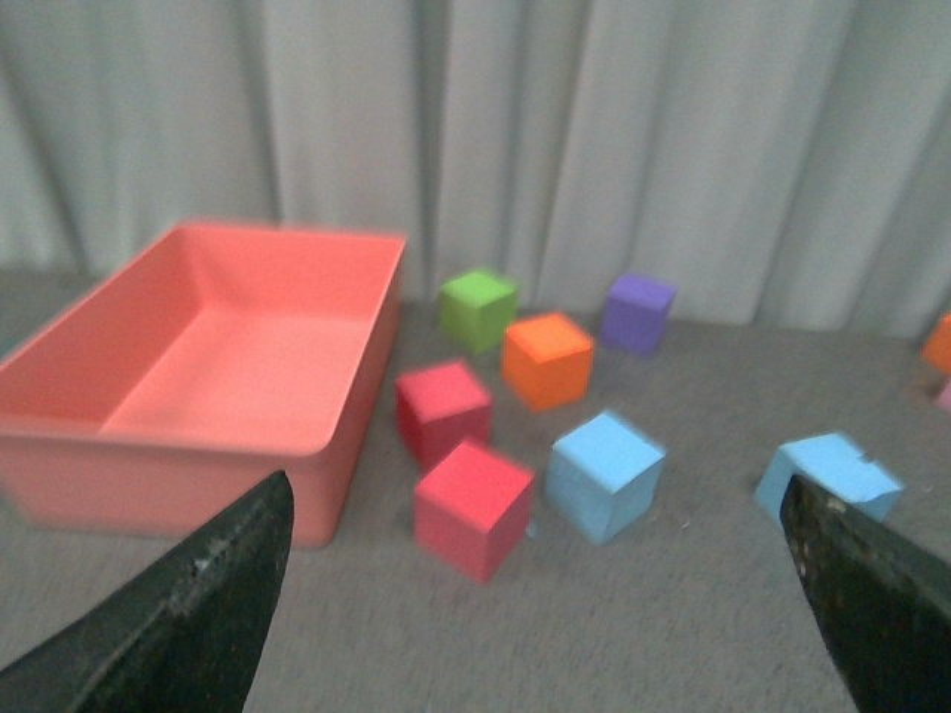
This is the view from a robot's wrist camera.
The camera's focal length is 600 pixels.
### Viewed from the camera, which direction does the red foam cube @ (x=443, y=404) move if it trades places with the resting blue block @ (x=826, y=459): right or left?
right

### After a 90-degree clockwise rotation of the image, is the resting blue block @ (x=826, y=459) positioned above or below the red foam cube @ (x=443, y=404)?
below

